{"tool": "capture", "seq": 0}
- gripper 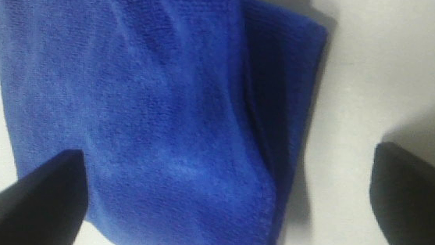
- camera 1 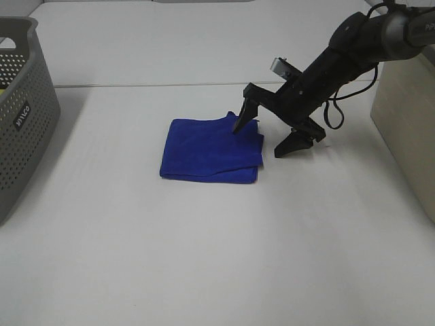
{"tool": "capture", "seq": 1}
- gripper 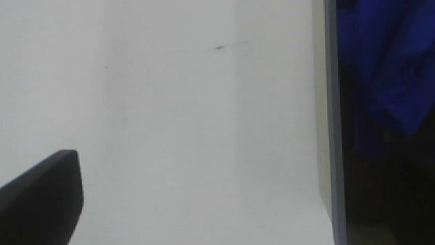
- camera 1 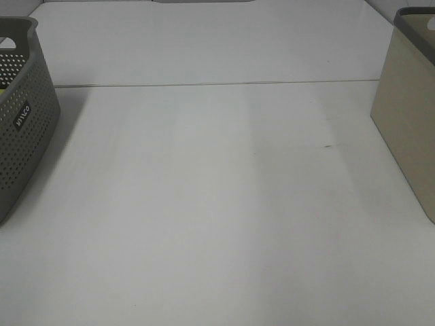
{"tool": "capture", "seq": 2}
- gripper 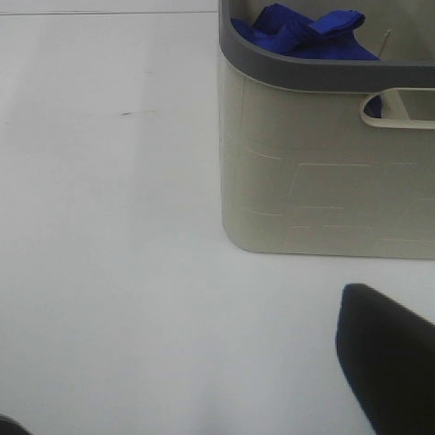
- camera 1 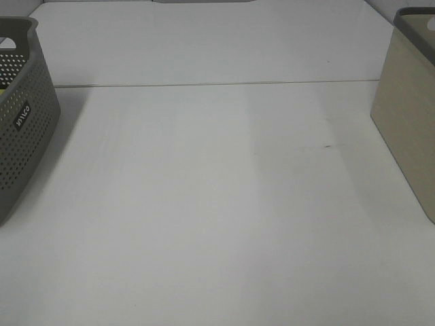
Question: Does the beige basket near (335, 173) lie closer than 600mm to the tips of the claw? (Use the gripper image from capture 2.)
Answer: Yes

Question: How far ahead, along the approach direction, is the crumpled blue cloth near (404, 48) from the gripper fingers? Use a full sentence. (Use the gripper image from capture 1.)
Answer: Looking down the gripper's axis, the fingertips are behind the crumpled blue cloth near (404, 48) by 246mm.

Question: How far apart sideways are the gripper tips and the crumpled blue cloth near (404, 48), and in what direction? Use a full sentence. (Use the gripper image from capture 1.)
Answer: The horizontal offset in the image from the tool tip to the crumpled blue cloth near (404, 48) is 169mm to the right.

